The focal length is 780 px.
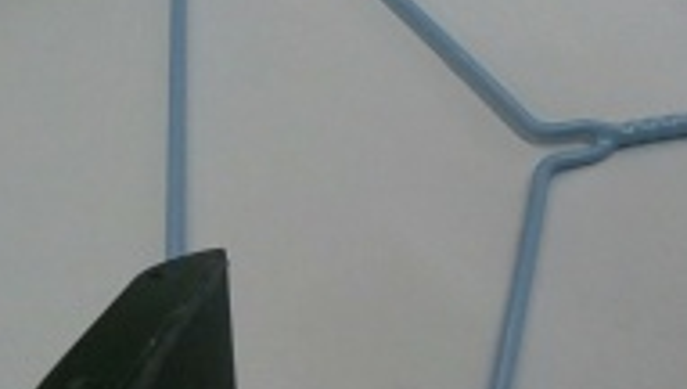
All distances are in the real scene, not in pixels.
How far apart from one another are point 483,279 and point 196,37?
5.16 inches

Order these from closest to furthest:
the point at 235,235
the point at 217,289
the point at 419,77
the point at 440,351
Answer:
1. the point at 217,289
2. the point at 440,351
3. the point at 235,235
4. the point at 419,77

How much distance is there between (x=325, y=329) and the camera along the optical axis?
0.19m

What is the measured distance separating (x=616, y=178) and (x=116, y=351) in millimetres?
160

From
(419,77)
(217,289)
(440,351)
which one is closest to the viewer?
(217,289)

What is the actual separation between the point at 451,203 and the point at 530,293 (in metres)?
0.03

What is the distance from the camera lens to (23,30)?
0.28 m

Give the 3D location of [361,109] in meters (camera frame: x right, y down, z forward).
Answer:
(0.006, -0.024, 0.234)

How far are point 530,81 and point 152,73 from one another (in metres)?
0.12

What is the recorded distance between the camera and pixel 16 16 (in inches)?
11.26

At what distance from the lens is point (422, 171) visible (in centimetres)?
21.6

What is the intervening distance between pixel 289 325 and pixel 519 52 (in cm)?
10.9

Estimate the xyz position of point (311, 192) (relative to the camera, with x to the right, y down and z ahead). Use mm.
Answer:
(-8, 0, 218)

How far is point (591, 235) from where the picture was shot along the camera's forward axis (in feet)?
0.64

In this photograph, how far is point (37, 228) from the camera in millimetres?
227

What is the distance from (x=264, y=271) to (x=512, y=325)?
0.07 m

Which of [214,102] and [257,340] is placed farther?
[214,102]

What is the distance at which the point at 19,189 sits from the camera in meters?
0.24

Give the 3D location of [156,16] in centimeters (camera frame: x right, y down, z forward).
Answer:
(-6.2, -5.9, 27.5)

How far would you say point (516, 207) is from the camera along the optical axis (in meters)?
0.20

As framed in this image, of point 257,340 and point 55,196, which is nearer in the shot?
point 257,340

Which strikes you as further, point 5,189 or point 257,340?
point 5,189

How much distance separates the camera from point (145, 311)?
84mm
